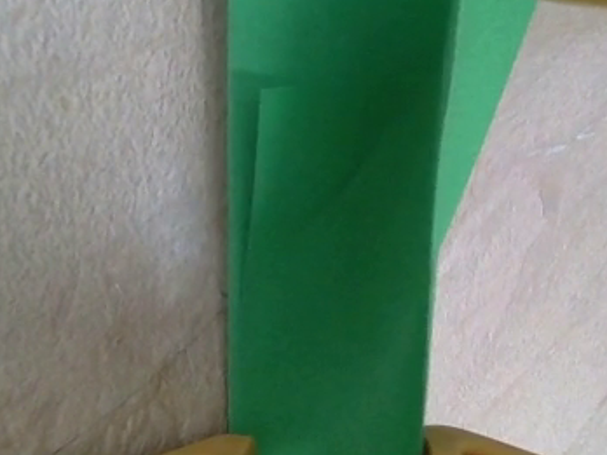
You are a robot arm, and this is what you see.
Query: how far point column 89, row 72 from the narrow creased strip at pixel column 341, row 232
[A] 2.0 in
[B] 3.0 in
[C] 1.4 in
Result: C
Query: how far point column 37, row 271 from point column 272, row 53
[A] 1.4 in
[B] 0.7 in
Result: A
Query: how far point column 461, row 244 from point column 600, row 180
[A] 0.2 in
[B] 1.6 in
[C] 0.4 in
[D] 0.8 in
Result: B
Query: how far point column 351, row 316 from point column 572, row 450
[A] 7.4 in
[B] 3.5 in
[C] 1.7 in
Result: B
